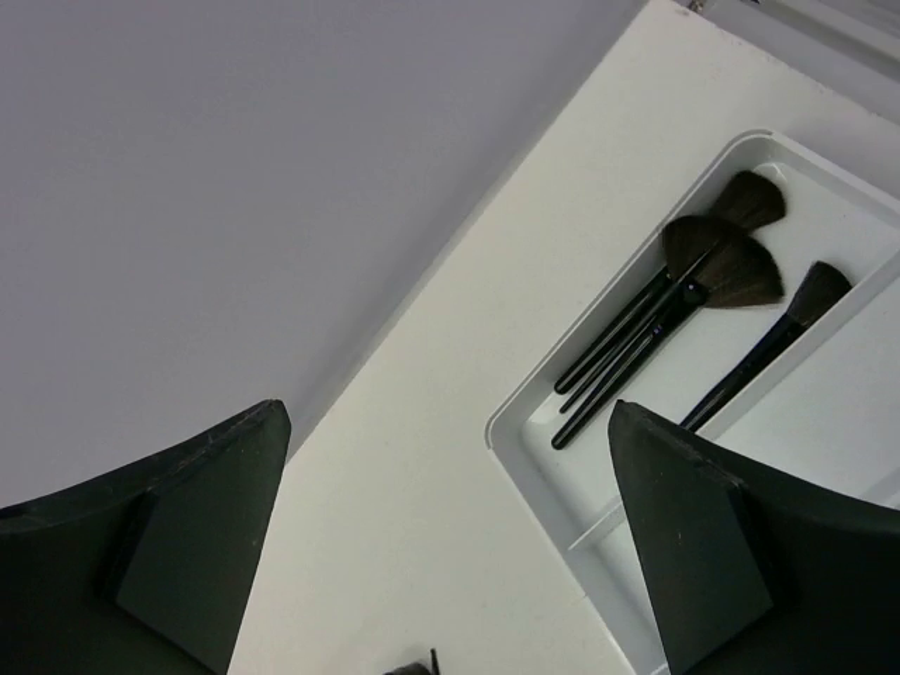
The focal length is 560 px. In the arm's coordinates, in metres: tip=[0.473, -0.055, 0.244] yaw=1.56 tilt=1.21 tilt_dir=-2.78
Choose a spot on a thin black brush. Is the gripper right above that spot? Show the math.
Thin black brush: at (823, 287)
Spot straight below the gripper: (739, 432)
Error right in the picture ≈ 0.052 m
Error up in the picture ≈ 0.076 m
Picture right, in the arm's axes = (cos(yaw), sin(yaw)) = (cos(1.56), sin(1.56)) = (0.011, 1.000)
Picture up, in the arm's axes = (-sin(yaw), cos(yaw)) = (-1.000, 0.011)
Move = error right * picture right + error up * picture up = 0.052 * (0.011, 1.000) + 0.076 * (-1.000, 0.011) = (-0.075, 0.053) m
New position = tip + move = (0.473, -0.055) + (-0.075, 0.053) = (0.398, -0.002) m
Length of the move = sqrt((-0.075)^2 + 0.053^2) = 0.092 m
Lined up (within 0.02 m)? 0.092 >= 0.02, so no
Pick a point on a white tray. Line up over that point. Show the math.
White tray: at (823, 422)
Spot straight below the gripper: (739, 432)
Error right in the picture ≈ 0.042 m
Error up in the picture ≈ 0.004 m
Picture right, in the arm's axes = (cos(yaw), sin(yaw)) = (cos(1.56), sin(1.56)) = (0.011, 1.000)
Picture up, in the arm's axes = (-sin(yaw), cos(yaw)) = (-1.000, 0.011)
Move = error right * picture right + error up * picture up = 0.042 * (0.011, 1.000) + 0.004 * (-1.000, 0.011) = (-0.004, 0.042) m
New position = tip + move = (0.473, -0.055) + (-0.004, 0.042) = (0.469, -0.013) m
Length of the move = sqrt((-0.004)^2 + 0.042^2) = 0.042 m
Lined up to begin with (within 0.02 m)? 0.042 >= 0.02, so no
